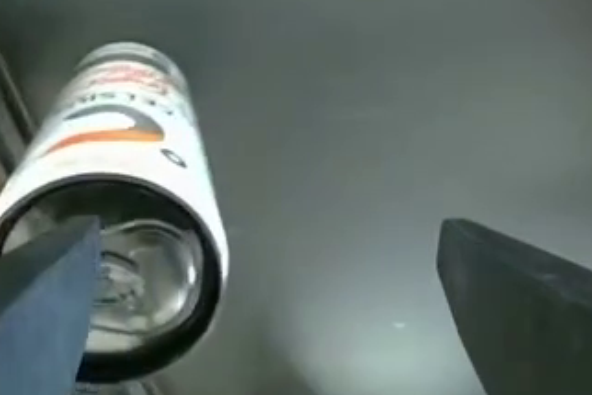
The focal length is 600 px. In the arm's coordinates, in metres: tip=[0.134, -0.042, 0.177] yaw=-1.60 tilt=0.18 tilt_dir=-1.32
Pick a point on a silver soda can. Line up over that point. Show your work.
Silver soda can: at (116, 162)
Where the gripper would land: (192, 111)
Error right in the picture ≈ -0.027 m
Error up in the picture ≈ 0.006 m (as if seen from straight overhead; perspective puts the point's pixel below the landing spot)
Picture right, in the arm's axes = (cos(yaw), sin(yaw)) = (cos(-1.60), sin(-1.60)) = (-0.029, -1.000)
Picture up, in the arm's axes = (-sin(yaw), cos(yaw)) = (1.000, -0.029)
Move = error right × picture right + error up × picture up = -0.027 × (-0.029, -1.000) + 0.006 × (1.000, -0.029) = (0.007, 0.027) m
Target = tip + move = (0.134, -0.042) + (0.007, 0.027) = (0.141, -0.015) m
Length of the move = √(0.007² + 0.027²) = 0.028 m
Lined up before the move (within 0.02 m)? 0.028 ≥ 0.02, so no
